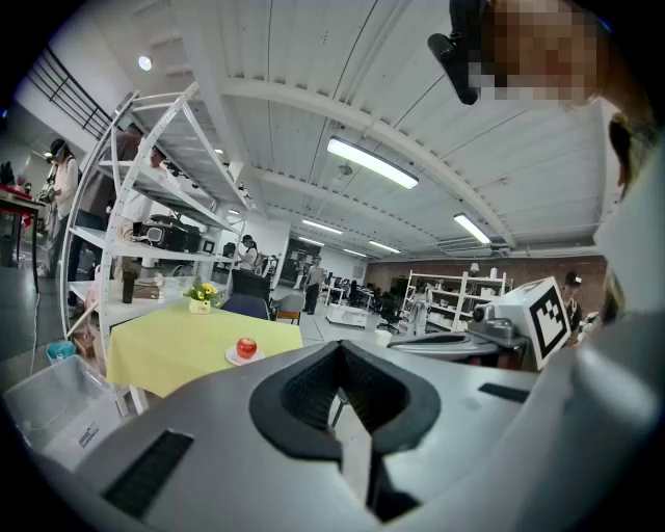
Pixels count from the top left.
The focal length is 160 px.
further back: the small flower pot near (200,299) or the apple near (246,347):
the small flower pot
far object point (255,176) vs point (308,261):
point (308,261)
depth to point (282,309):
2.04 m
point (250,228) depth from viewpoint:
5.23 m
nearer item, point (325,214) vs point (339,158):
point (339,158)
